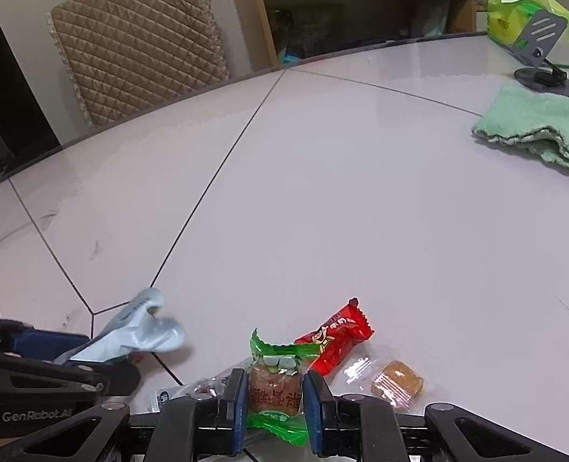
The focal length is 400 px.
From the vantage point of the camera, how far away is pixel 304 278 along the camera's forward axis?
0.258m

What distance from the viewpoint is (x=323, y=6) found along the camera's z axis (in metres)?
1.210

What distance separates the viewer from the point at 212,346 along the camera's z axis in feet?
0.765

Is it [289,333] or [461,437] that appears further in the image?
[289,333]

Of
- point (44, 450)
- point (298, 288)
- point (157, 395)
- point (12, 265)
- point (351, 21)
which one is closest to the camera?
point (44, 450)

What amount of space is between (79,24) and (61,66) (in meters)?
0.313

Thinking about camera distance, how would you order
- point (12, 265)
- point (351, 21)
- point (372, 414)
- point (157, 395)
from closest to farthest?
point (372, 414) → point (157, 395) → point (12, 265) → point (351, 21)

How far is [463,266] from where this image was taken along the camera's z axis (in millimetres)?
241

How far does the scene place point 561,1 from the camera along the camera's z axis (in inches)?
33.85

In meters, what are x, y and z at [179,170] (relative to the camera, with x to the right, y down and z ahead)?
(-0.103, -0.061, 0.388)

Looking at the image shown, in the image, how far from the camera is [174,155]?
1.358 ft

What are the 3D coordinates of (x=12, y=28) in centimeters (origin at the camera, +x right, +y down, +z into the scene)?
(-86.9, -69.8, 98.3)

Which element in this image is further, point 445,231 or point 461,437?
point 445,231

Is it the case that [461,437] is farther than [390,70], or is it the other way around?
[390,70]

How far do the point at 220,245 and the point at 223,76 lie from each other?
2.955 feet

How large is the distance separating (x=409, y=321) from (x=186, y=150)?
0.296 m

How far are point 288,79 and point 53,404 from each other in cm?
47.1

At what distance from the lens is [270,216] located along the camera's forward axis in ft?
1.017

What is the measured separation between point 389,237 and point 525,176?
0.461ft

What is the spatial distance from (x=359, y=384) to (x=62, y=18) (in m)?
1.134

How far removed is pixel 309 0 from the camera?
3.915 ft

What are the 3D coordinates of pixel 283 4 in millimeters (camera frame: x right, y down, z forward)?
(-1, -751, 1183)

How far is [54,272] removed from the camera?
12.51 inches
